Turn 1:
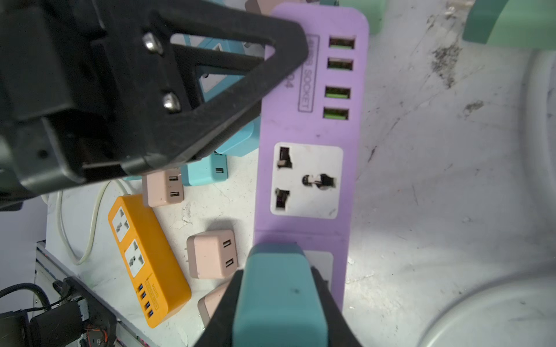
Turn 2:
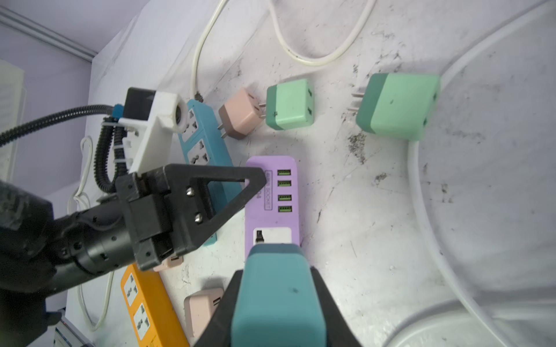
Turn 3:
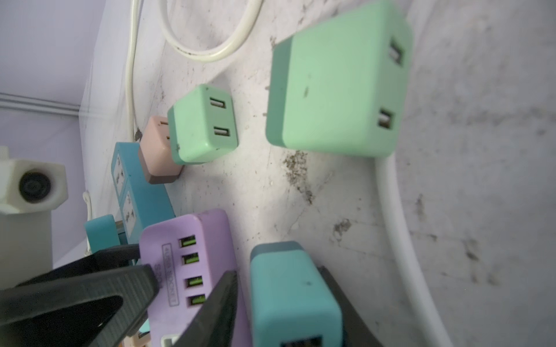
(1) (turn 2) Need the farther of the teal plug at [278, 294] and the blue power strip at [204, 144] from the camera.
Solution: It would be the blue power strip.
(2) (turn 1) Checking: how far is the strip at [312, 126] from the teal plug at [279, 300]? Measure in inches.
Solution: Close to 2.7 inches.
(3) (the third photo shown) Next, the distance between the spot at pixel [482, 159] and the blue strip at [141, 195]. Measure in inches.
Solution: Somewhere around 9.2 inches.
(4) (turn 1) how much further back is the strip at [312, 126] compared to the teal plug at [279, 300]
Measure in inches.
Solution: That's about 1.2 inches.
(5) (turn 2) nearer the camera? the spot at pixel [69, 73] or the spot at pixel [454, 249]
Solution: The spot at pixel [454, 249].
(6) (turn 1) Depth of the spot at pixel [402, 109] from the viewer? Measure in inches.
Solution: Somewhere near 5.7 inches.
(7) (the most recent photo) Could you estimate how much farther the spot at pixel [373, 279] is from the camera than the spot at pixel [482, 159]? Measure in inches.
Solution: I'd say 0.9 inches.
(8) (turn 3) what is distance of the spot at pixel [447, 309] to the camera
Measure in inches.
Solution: That's 2.7 inches.
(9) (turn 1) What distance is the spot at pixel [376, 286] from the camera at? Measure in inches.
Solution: It's about 5.9 inches away.
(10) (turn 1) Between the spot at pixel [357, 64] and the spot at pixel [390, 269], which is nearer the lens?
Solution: The spot at pixel [357, 64] is the nearer one.
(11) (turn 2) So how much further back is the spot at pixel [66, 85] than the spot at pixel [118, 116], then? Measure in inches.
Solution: 16.0 inches farther.
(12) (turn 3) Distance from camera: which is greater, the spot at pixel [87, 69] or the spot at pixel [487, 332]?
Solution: The spot at pixel [87, 69] is the more distant one.
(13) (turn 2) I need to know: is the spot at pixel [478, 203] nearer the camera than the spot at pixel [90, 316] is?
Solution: Yes.
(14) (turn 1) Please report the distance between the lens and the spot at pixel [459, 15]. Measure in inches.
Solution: Maybe 5.2 inches.
